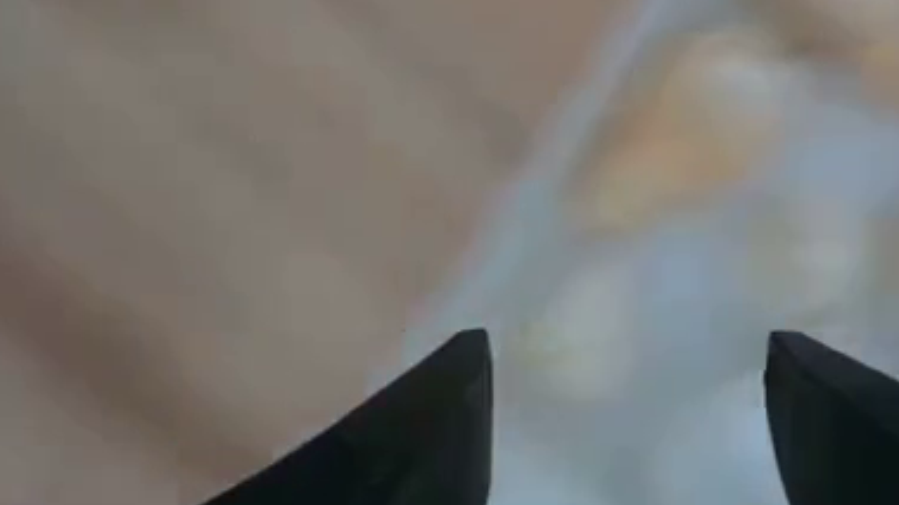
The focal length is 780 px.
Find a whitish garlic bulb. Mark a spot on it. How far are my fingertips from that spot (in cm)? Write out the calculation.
Where the fingertips would meet: pixel (640, 365), depth ≈ 10.9 cm
Whitish garlic bulb: pixel (696, 129), depth ≈ 23.6 cm
Ahead = object depth − fingertip depth = 23.6 − 10.9 = 12.7 cm
Right of the fingertips ≈ 2.9 cm
Down from the fingertips ≈ -5.0 cm
Distance = √(ahead² + right² + down²) = √(12.7² + 2.9² + (-5.0)²) = 14.0 cm
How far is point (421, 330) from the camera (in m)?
0.230
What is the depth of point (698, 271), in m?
0.232
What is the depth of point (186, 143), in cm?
23.1
